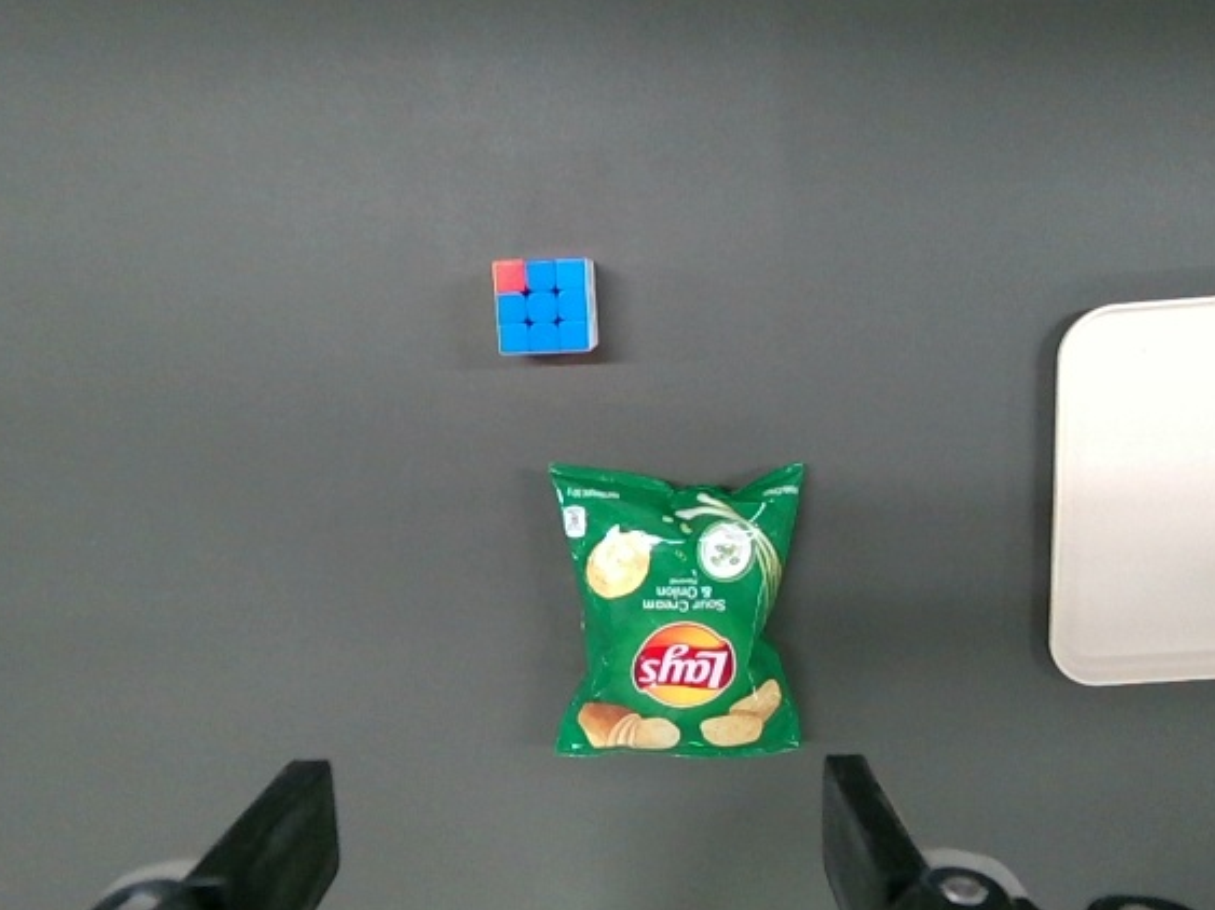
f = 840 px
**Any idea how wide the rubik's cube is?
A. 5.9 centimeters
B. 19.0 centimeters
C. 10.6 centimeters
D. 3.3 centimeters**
A

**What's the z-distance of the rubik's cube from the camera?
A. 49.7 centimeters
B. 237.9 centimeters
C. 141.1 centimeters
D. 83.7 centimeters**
A

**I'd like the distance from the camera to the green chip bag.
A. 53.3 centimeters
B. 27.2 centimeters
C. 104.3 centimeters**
A

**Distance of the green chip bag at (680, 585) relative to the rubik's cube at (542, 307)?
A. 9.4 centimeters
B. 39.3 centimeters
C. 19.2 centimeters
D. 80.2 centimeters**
C

